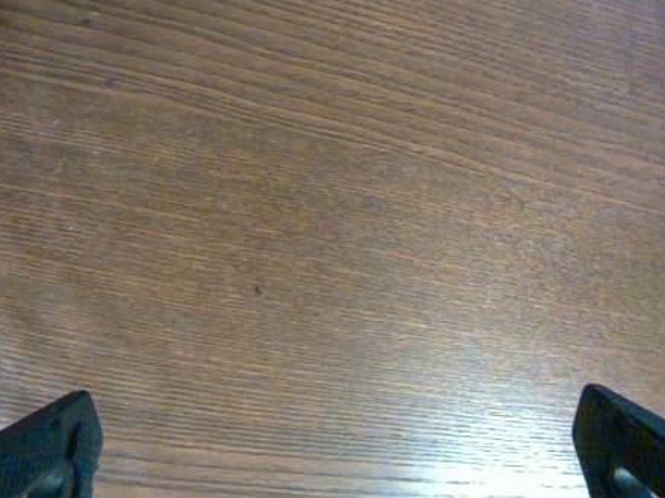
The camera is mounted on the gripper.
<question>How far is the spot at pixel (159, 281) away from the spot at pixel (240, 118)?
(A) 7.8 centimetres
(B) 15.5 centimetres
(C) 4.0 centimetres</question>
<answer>A</answer>
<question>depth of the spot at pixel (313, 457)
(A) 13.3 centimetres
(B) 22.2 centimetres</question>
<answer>B</answer>
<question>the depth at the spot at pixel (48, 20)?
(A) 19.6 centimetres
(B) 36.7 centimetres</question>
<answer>A</answer>
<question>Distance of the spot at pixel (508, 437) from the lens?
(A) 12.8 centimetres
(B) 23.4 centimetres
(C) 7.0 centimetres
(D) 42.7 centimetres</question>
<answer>B</answer>
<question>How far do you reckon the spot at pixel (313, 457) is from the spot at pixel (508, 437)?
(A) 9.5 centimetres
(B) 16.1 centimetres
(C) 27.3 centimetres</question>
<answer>A</answer>
